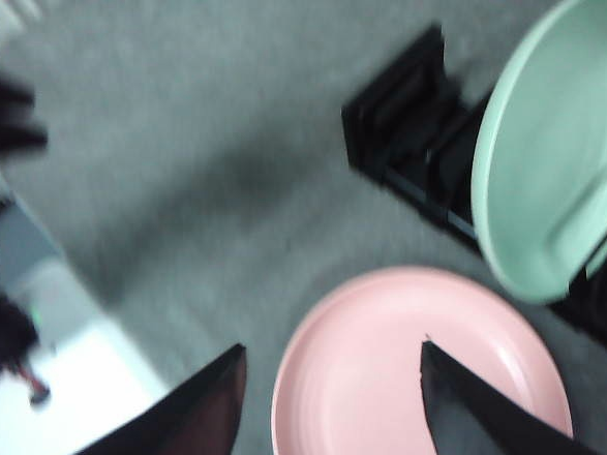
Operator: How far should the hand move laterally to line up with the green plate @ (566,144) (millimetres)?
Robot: Right: 166 mm.
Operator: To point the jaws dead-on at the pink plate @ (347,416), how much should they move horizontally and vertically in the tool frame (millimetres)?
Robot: Right: 11 mm / down: 172 mm.
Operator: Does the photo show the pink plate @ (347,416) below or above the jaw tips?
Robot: Below.
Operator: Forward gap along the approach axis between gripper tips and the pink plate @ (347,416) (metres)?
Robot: Roughly 0.175 m.
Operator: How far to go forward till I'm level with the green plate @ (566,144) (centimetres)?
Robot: Roughly 23.2 cm.
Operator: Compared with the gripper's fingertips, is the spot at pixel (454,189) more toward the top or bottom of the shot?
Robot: Top.
